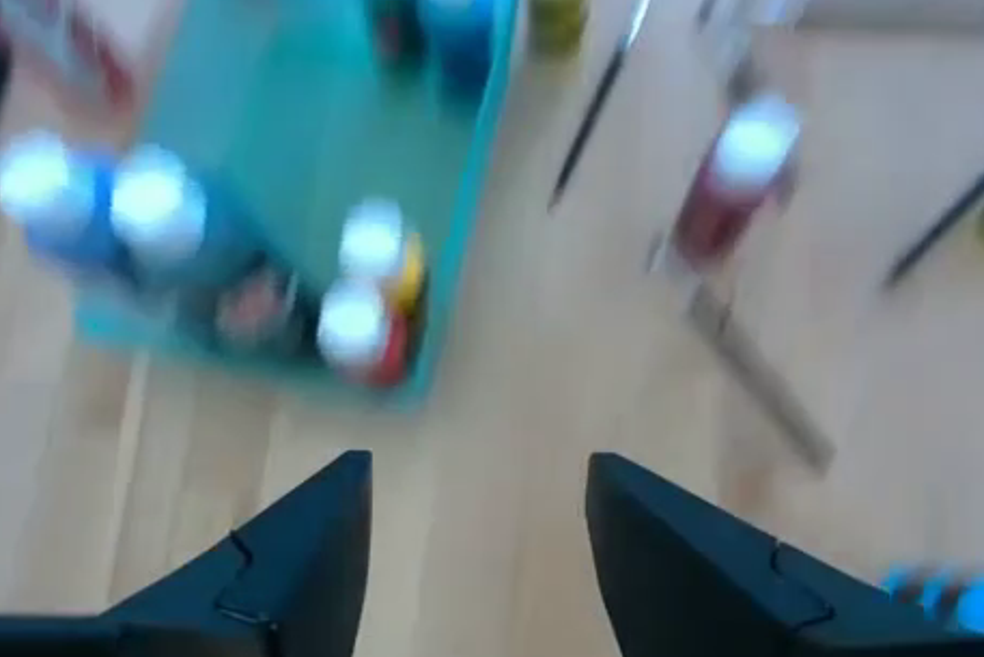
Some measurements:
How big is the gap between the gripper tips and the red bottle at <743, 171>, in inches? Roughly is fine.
9 inches

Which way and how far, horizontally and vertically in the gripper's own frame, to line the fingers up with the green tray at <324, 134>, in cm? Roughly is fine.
7 centimetres to the left, then 4 centimetres up

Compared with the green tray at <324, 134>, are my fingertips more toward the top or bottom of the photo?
bottom

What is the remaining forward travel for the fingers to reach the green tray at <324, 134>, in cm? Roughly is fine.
36 centimetres

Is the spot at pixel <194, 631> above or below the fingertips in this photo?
below

